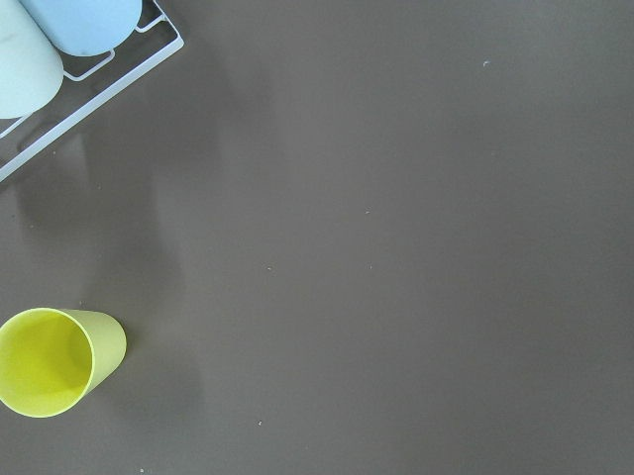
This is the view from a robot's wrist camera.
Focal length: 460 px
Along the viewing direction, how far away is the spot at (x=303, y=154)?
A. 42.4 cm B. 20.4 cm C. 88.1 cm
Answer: A
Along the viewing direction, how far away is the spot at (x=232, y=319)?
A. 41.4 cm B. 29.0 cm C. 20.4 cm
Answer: A
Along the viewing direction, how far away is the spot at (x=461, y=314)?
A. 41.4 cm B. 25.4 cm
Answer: A
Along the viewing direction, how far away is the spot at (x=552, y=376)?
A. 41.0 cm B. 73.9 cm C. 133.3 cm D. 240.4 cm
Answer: A
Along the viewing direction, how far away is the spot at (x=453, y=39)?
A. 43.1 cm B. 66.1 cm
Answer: A
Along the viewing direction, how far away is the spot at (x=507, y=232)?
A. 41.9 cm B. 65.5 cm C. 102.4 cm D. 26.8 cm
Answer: A
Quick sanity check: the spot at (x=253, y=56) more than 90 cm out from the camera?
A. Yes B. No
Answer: B
